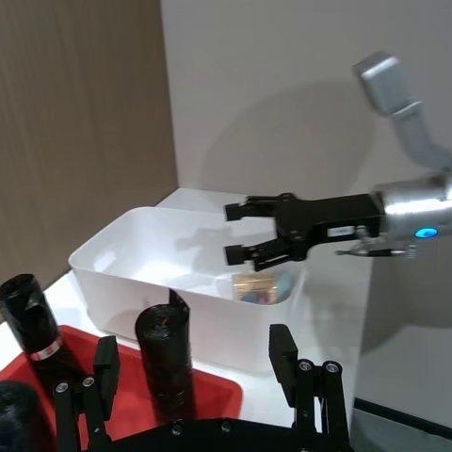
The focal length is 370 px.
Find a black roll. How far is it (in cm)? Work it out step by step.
Location: (163, 325)
Edges: (142, 358), (191, 355)
Apparent size = √((191 - 142)² + (358 - 355)²) = 49 px
Actual size ≈ 4.0 cm
Depth = focal length · actual size / apparent size = 370 · 4.0 / 49 = 30.2 cm
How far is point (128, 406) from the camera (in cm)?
41.7
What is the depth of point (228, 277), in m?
0.619
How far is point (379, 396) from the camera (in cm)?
103.5
